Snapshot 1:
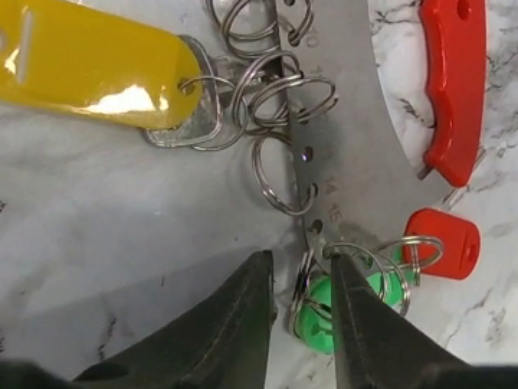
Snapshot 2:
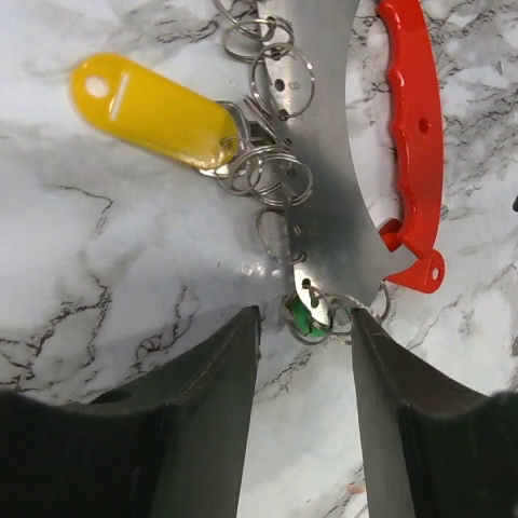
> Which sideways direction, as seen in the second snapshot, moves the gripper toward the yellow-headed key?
Left.
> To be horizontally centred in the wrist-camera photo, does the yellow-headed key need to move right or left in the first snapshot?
Right.
